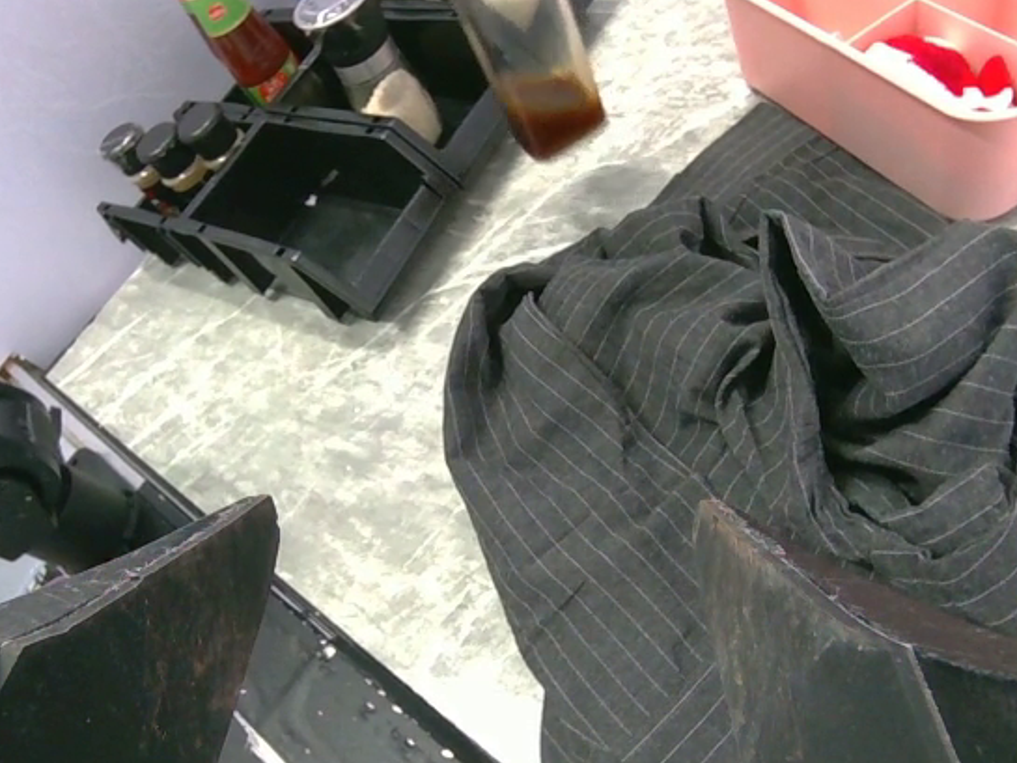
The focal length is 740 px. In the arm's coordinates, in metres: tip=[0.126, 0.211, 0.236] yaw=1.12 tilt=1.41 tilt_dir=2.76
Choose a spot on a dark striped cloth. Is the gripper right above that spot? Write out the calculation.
Dark striped cloth: at (805, 351)
Where the gripper would land: (683, 692)
Error right in the image ≈ 0.074 m
Error up in the image ≈ 0.111 m
Image right, in the arm's axes = (cos(yaw), sin(yaw)) = (cos(1.12), sin(1.12)) = (0.436, 0.900)
Image up, in the arm's axes = (-sin(yaw), cos(yaw)) = (-0.900, 0.436)
Move = error right × image right + error up × image up = 0.074 × (0.436, 0.900) + 0.111 × (-0.900, 0.436) = (-0.068, 0.115) m
Goal = tip + move = (0.126, 0.211) + (-0.068, 0.115) = (0.058, 0.326) m
Distance to move = √((-0.068)² + 0.115²) = 0.134 m
Lined up (within 0.02 m)? 0.134 ≥ 0.02, so no
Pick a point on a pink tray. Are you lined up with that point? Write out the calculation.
Pink tray: at (971, 165)
Where the gripper would land: (683, 692)
Error right in the image ≈ 0.171 m
Error up in the image ≈ 0.233 m
Image right, in the arm's axes = (cos(yaw), sin(yaw)) = (cos(1.12), sin(1.12)) = (0.436, 0.900)
Image up, in the arm's axes = (-sin(yaw), cos(yaw)) = (-0.900, 0.436)
Move = error right × image right + error up × image up = 0.171 × (0.436, 0.900) + 0.233 × (-0.900, 0.436) = (-0.135, 0.255) m
Goal = tip + move = (0.126, 0.211) + (-0.135, 0.255) = (-0.009, 0.466) m
Distance to move = √((-0.135)² + 0.255²) = 0.289 m
Lined up (within 0.02 m)? 0.289 ≥ 0.02, so no
